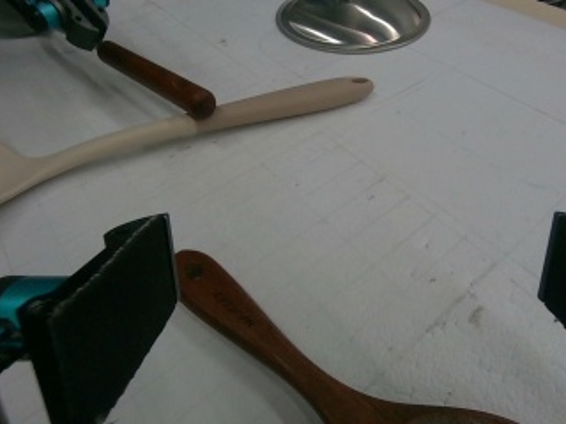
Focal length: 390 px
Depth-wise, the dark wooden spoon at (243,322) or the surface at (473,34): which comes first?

The dark wooden spoon at (243,322).

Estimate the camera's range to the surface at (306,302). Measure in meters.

0.179 m.

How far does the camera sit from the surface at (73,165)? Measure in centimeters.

24.2 cm.

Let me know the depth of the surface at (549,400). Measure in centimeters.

14.0 cm.

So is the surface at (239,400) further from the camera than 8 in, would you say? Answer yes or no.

No.

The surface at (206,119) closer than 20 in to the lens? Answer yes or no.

Yes.

